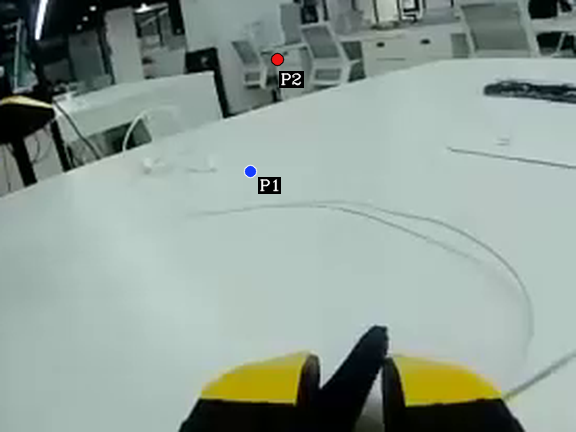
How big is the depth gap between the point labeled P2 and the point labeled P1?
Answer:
It's 3.402 m deeper.
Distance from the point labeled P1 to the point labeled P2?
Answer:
roughly 3.667 m
